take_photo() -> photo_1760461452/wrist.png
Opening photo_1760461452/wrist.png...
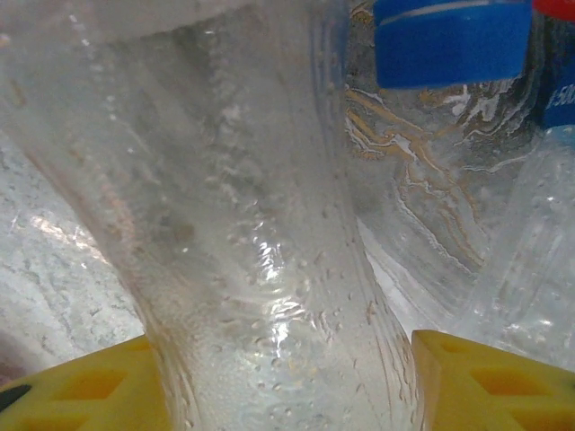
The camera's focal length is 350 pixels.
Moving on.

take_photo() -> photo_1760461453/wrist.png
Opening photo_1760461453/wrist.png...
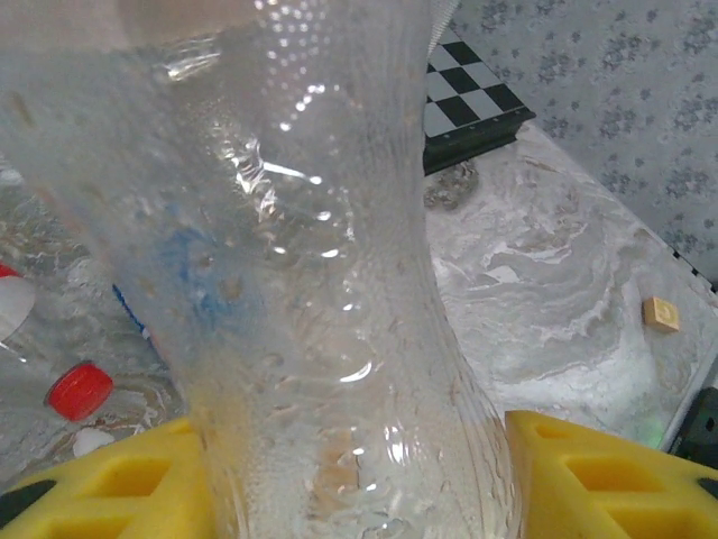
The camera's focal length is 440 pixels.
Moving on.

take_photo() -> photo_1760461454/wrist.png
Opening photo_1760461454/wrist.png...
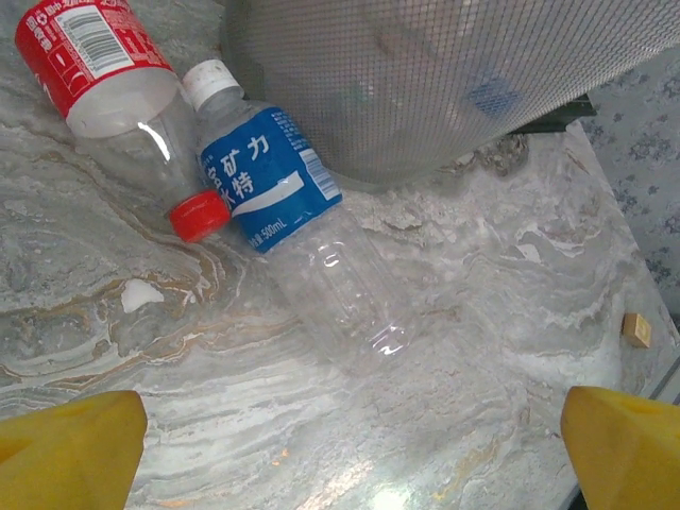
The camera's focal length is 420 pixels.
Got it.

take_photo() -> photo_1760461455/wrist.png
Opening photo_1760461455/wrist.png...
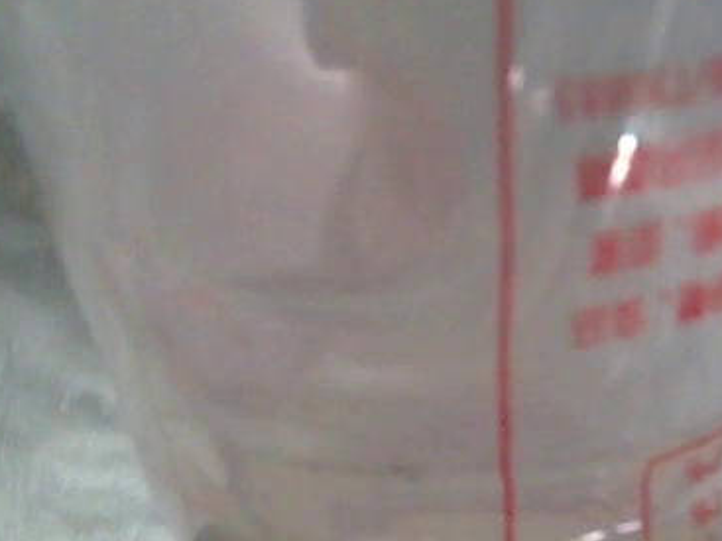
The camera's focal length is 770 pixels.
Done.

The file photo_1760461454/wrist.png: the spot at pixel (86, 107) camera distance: 20 centimetres
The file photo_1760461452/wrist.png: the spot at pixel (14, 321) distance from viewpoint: 10 centimetres
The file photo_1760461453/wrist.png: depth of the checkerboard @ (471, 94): 50 centimetres
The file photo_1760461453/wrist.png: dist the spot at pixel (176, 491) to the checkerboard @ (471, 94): 51 centimetres
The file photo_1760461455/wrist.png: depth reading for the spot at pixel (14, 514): 21 centimetres
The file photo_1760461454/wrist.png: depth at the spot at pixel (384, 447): 29 centimetres
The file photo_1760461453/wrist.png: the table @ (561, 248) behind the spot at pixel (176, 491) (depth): 42 centimetres
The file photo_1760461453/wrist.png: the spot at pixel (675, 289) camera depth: 50 centimetres
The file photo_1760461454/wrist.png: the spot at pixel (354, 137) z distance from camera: 28 centimetres
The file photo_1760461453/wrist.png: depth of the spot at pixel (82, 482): 6 centimetres
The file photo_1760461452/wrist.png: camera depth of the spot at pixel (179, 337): 9 centimetres
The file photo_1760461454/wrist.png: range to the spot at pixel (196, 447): 23 centimetres
